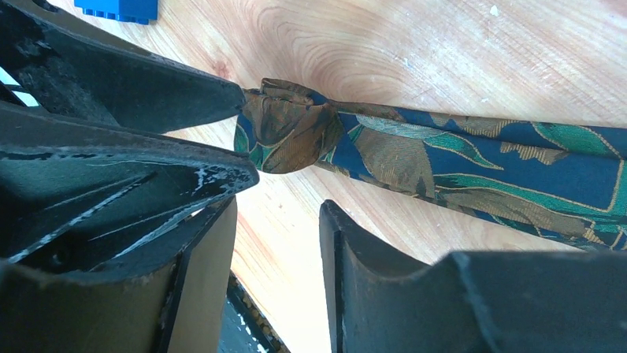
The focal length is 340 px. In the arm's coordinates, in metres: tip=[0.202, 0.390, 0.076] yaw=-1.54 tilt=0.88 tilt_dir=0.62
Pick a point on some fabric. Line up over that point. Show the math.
Fabric: at (528, 175)
Going straight down, the gripper lands at: (337, 176)
Offset right in the image ≈ 0.090 m
Offset up in the image ≈ 0.014 m
Image right, in the arm's axes = (cos(yaw), sin(yaw)) = (cos(-1.54), sin(-1.54)) = (0.031, -1.000)
Image up, in the arm's axes = (-sin(yaw), cos(yaw)) = (1.000, 0.031)
Move = offset right × image right + offset up × image up = 0.090 × (0.031, -1.000) + 0.014 × (1.000, 0.031) = (0.017, -0.090) m
New position = tip + move = (0.202, 0.390) + (0.017, -0.090) = (0.219, 0.300) m
Distance to move = √(0.017² + (-0.090)²) = 0.092 m
Lined up to begin with (within 0.02 m)? 0.092 ≥ 0.02, so no
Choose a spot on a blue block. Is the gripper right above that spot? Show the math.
Blue block: at (127, 4)
Going straight down, the gripper lands at: (337, 176)
Offset right in the image ≈ -0.154 m
Offset up in the image ≈ 0.114 m
Image right, in the arm's axes = (cos(yaw), sin(yaw)) = (cos(-1.54), sin(-1.54)) = (0.031, -1.000)
Image up, in the arm's axes = (-sin(yaw), cos(yaw)) = (1.000, 0.031)
Move = offset right × image right + offset up × image up = -0.154 × (0.031, -1.000) + 0.114 × (1.000, 0.031) = (0.109, 0.158) m
New position = tip + move = (0.202, 0.390) + (0.109, 0.158) = (0.311, 0.548) m
Distance to move = √(0.109² + 0.158²) = 0.192 m
Lined up (within 0.02 m)? 0.192 ≥ 0.02, so no
